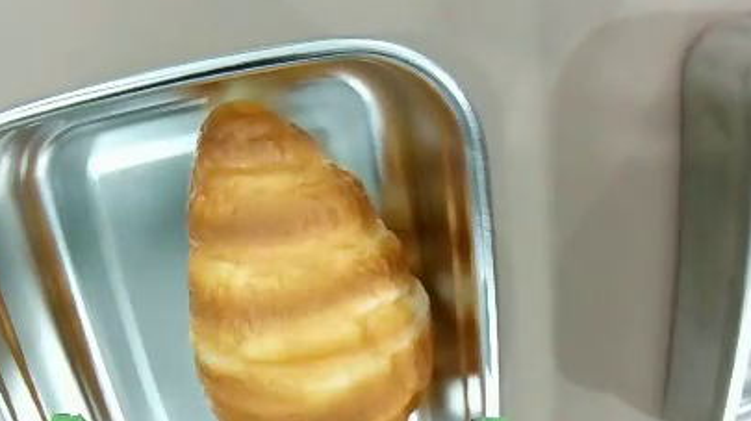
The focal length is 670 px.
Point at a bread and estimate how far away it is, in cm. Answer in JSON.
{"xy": [308, 305], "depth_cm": 16.2}
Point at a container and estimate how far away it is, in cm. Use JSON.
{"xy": [62, 193], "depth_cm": 19.2}
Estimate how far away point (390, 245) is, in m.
0.171
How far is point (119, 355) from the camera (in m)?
0.215
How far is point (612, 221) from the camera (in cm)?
20.8
